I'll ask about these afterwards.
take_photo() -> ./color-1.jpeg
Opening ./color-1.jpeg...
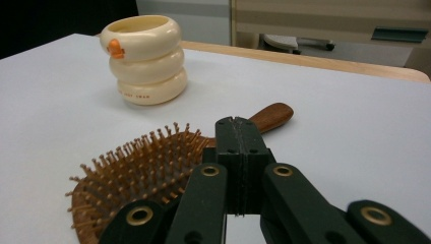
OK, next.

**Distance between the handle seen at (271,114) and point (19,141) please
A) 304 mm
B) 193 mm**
A)

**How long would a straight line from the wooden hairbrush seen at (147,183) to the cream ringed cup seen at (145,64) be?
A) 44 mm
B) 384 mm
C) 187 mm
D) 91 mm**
C)

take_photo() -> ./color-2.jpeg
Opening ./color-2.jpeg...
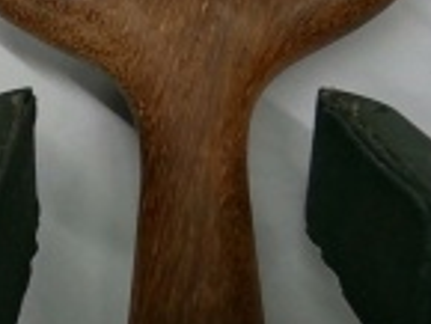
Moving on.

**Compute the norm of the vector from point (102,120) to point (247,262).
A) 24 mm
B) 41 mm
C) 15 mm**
B)

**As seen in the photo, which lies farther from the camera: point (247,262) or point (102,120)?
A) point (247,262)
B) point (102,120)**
B)

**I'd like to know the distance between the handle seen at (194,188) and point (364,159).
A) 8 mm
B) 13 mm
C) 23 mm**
C)

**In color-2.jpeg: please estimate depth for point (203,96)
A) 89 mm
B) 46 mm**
A)

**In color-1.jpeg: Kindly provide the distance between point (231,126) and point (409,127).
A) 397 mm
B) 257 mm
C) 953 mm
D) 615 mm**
B)

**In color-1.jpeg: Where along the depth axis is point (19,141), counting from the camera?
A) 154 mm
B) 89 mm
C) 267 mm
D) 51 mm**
C)

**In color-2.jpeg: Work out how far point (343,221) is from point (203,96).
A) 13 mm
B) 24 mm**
B)

